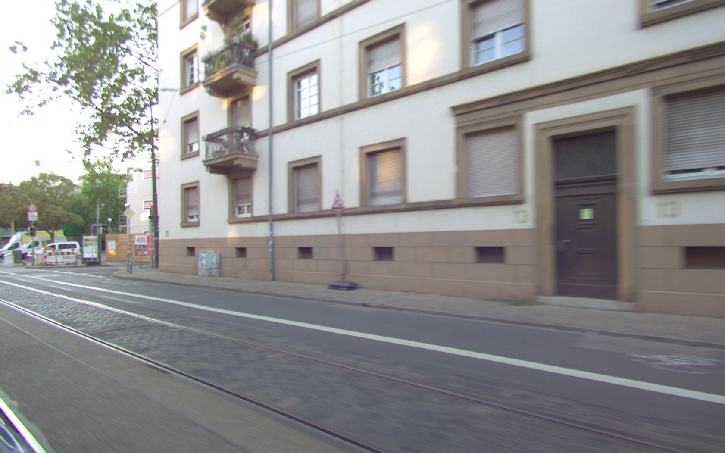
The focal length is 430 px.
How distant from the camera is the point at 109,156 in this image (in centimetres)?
3028

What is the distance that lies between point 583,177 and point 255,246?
11.8m

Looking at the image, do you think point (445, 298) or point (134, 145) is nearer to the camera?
point (445, 298)

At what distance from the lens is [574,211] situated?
31.0 feet

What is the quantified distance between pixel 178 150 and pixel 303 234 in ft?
33.9

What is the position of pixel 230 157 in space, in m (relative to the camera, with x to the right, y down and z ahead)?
(-5.00, -2.53, 16.40)

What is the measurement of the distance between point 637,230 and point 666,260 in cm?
71

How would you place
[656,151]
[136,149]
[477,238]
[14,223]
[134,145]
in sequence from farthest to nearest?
[14,223], [136,149], [134,145], [477,238], [656,151]

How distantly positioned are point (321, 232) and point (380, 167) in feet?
9.98

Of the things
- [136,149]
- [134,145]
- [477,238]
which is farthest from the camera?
[136,149]

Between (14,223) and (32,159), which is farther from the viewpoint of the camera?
(14,223)

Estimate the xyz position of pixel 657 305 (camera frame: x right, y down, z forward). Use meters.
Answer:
(5.62, 1.45, 8.15)

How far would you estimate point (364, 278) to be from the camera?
42.9 ft

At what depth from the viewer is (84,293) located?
1420 cm

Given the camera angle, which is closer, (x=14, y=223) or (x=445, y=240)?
(x=445, y=240)

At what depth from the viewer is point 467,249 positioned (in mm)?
10822

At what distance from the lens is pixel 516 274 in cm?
997

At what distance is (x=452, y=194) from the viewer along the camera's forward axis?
438 inches

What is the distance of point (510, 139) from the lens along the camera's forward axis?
1038cm

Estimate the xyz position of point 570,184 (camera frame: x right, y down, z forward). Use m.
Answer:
(4.60, -0.89, 9.52)

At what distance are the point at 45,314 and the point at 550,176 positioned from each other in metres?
11.8

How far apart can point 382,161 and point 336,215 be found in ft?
7.43

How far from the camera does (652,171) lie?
828cm
